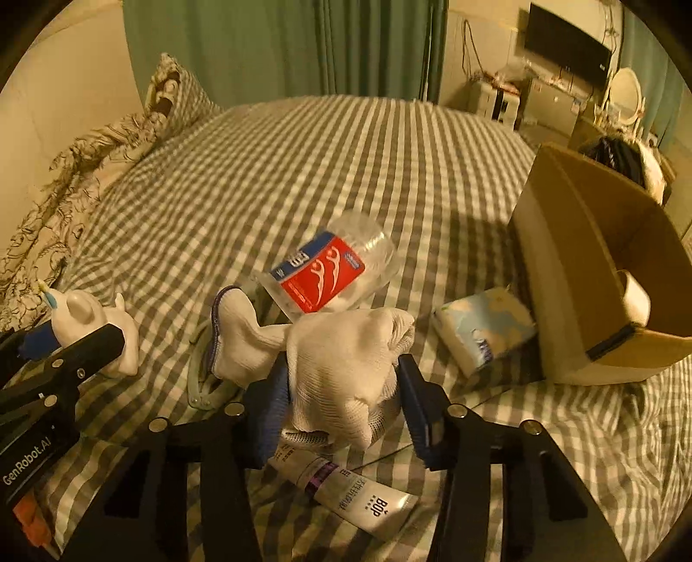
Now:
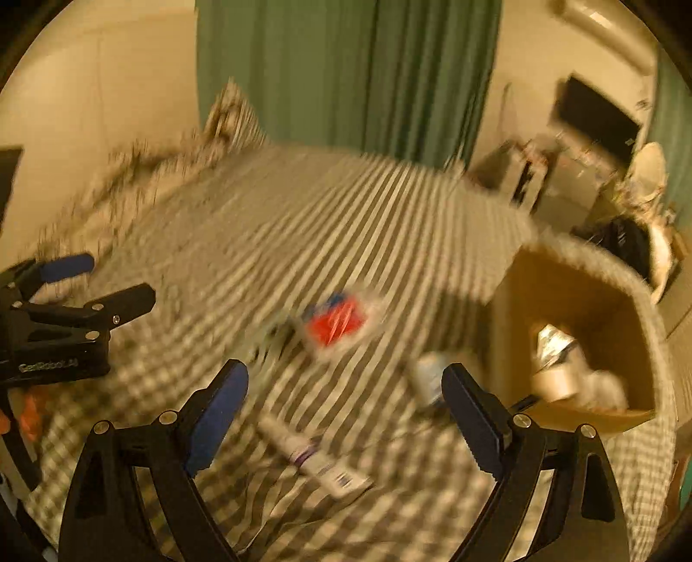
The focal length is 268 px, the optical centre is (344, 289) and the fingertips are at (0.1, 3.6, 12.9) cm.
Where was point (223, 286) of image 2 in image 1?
[177, 265]
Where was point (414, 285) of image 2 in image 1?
[415, 216]
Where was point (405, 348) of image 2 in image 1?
[422, 298]
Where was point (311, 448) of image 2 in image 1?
[325, 465]
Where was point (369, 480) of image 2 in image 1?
[410, 499]
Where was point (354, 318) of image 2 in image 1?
[345, 269]
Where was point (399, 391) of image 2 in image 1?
[428, 357]
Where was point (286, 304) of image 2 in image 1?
[254, 269]
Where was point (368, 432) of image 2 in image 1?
[398, 427]
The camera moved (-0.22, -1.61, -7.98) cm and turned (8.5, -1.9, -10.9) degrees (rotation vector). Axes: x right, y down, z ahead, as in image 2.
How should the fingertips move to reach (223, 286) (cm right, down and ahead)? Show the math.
Same point in image 1: (177, 265)
Lens distortion: too large to triangulate
Depth by eye ≈ 32.3 cm
Right of the camera ≈ -15.8 cm
Down from the camera ≈ -0.4 cm
From the fingertips = (right, down, depth) - fingertips = (-15.8, -0.4, 32.3) - (0.1, 3.6, 12.9) = (-15.9, -4.0, 19.4) cm
If I closed now, would that point be between the fingertips? no
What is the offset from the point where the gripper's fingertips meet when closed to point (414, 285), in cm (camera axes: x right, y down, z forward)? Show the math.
Same point in image 1: (415, 216)
Lens distortion: too large to triangulate
Depth by eye ≈ 33.9 cm
Right of the camera = (x - centre x) · depth / focal length = (414 - 344) · 33.9 / 268 = 8.9 cm
Down from the camera = (y - centre y) · depth / focal length = (285 - 289) · 33.9 / 268 = -0.5 cm
From the fingertips = (right, down, depth) - fingertips = (8.9, -0.5, 33.9) - (0.1, 3.6, 12.9) = (8.8, -4.1, 21.0) cm
If I closed now, would that point be between the fingertips? no
